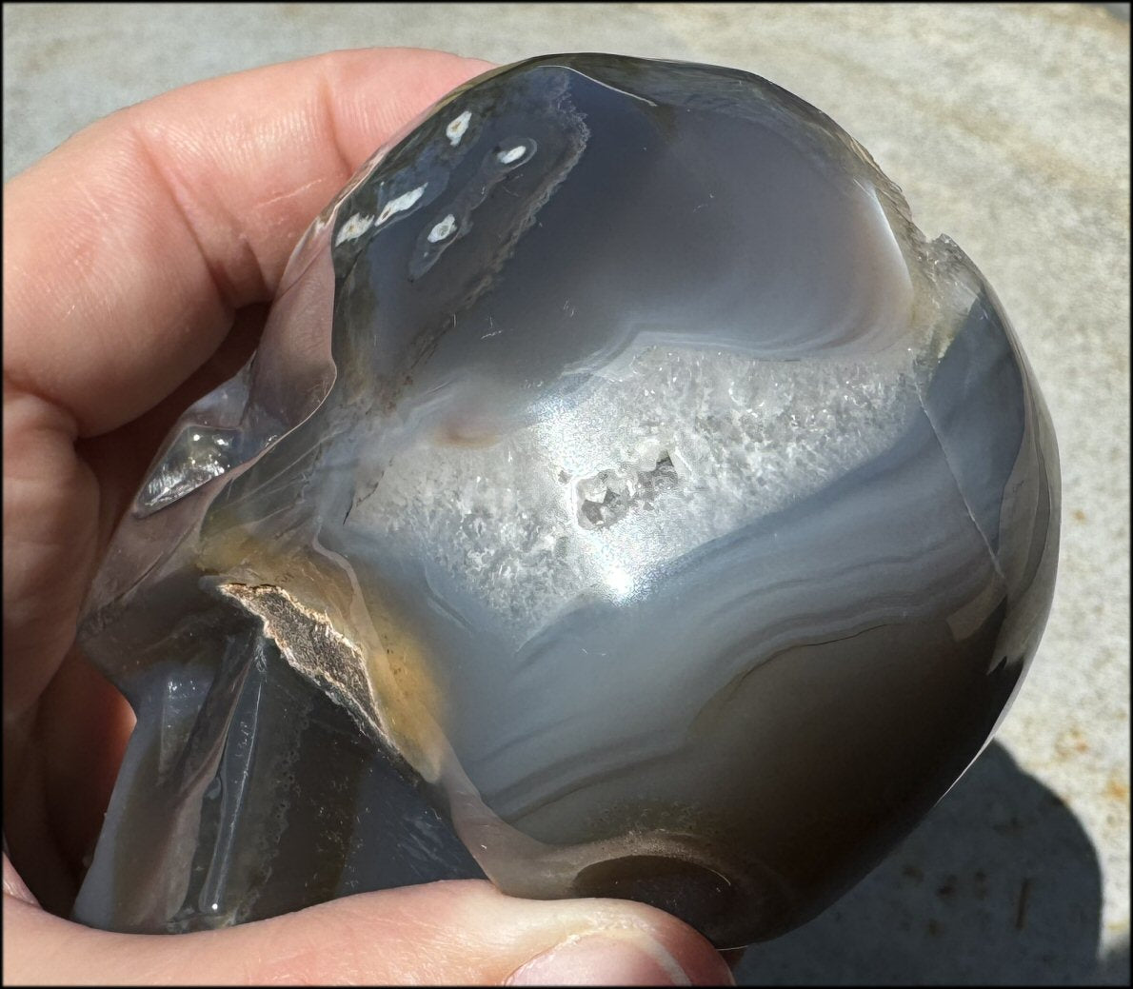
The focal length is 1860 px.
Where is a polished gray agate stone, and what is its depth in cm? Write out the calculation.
Location: (578, 524)
Endpoints: (75, 911), (985, 286)
Size in the image = √((985 - 75)² + (911 - 286)²) = 1104 px
True size ≈ 9.0 cm
Depth = focal length · true size / size in the image = 1860 · 9.0 / 1104 = 15.2 cm
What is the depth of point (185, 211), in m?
0.202
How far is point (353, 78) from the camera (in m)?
0.213
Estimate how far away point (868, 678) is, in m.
0.147
